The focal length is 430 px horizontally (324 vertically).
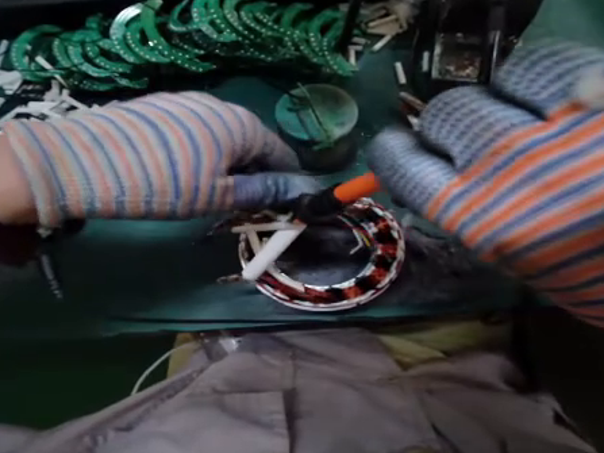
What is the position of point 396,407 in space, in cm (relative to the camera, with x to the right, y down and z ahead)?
(5.7, 14.5, 26.1)

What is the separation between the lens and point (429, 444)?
0.219 m

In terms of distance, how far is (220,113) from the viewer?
0.595 ft

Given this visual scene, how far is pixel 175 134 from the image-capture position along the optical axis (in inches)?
6.56

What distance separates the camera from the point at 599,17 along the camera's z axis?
40.3 cm

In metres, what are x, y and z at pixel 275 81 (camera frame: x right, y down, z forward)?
(-0.027, -0.184, 0.414)

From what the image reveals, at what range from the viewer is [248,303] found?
354 mm

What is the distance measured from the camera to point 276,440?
0.695 ft

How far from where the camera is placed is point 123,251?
1.180 ft

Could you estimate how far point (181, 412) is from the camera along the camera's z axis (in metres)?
0.227

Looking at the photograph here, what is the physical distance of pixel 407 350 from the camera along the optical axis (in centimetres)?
44.6
